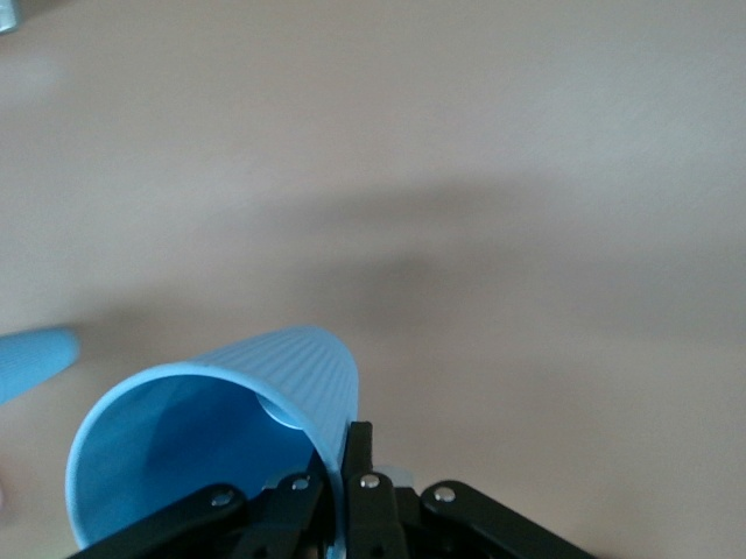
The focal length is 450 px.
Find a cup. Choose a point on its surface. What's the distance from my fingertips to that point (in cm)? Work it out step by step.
Where the fingertips would meet: at (346, 445), depth ≈ 16.4 cm
Cup: at (239, 416), depth ≈ 20.2 cm
Ahead = object depth − fingertip depth = 20.2 − 16.4 = 3.8 cm
Right of the fingertips ≈ -5.0 cm
Down from the fingertips ≈ 0.1 cm
Total distance = √(ahead² + right² + down²) = √(3.8² + (-5.0)² + 0.1²) = 6.3 cm
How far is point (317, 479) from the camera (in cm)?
12.0
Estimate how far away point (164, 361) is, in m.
0.531
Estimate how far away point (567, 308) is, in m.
0.381
